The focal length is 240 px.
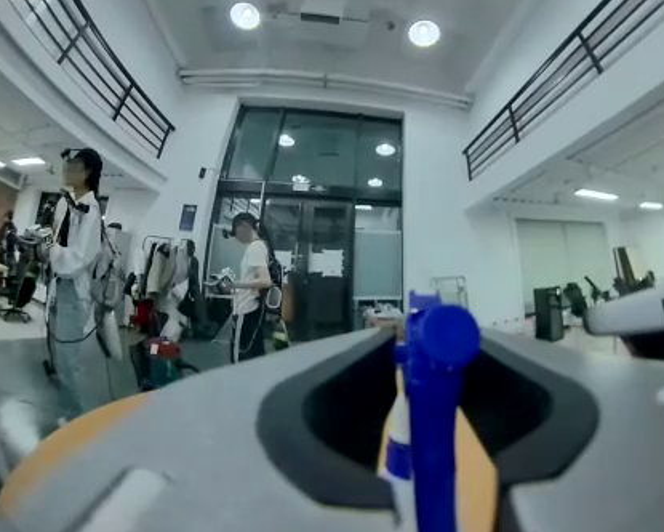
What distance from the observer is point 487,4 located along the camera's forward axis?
1619 mm

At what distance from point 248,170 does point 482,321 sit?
4291 millimetres

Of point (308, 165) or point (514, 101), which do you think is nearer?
point (514, 101)

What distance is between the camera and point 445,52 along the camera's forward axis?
2.674m

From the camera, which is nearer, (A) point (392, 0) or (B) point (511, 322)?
(A) point (392, 0)

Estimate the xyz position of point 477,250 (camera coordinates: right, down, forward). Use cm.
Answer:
(221.6, -16.4, 327.9)

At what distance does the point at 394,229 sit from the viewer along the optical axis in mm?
3576

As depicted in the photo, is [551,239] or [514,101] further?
[551,239]

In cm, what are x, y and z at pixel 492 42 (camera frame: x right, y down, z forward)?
(232.2, -352.3, 219.1)

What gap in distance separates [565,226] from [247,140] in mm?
6167

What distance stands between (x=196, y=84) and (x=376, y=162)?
3.374 meters

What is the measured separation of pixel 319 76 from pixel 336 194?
74.64 inches

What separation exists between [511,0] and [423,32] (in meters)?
1.495

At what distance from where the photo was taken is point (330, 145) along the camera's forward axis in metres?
3.651

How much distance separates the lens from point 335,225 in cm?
362.3

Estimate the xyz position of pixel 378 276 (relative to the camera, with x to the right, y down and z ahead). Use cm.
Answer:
(66.5, 16.4, 353.8)

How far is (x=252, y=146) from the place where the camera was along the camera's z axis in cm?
369.9

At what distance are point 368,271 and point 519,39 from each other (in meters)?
4.048

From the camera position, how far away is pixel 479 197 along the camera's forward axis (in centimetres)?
296.6

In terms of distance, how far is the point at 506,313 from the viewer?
3.217m

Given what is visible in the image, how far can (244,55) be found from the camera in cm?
319.9
